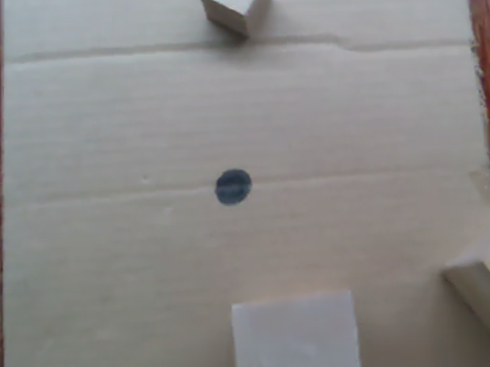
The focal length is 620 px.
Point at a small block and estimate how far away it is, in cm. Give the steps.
Location: (238, 15)
Edges: (204, 6), (268, 6)
Apparent size = 268 − 204 = 64 px
Actual size ≈ 3.9 cm
Distance = focal length × actual size / apparent size = 620 × 3.9 / 64 = 37.8 cm
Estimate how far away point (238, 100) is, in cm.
37.3
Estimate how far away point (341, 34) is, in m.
0.381
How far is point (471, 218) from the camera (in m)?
0.370
